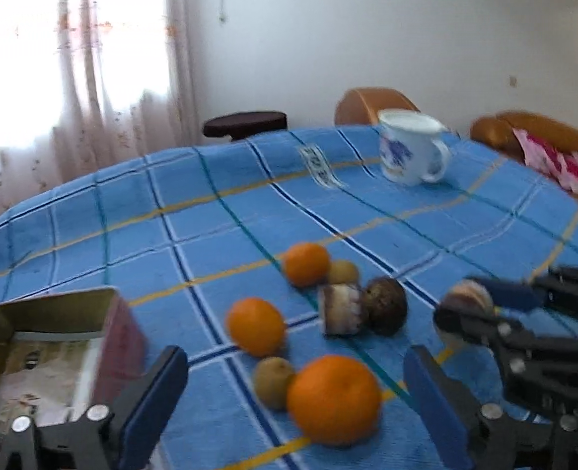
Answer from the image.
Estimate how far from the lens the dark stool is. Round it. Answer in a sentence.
Along the camera's viewing axis, the dark stool is 1.97 metres out.
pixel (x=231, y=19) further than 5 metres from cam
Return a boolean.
False
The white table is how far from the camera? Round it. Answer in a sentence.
I can't answer that: there isn't a white table in the photo.
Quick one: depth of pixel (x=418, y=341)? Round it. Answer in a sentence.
Looking through the camera, pixel (x=418, y=341) is about 0.18 metres away.
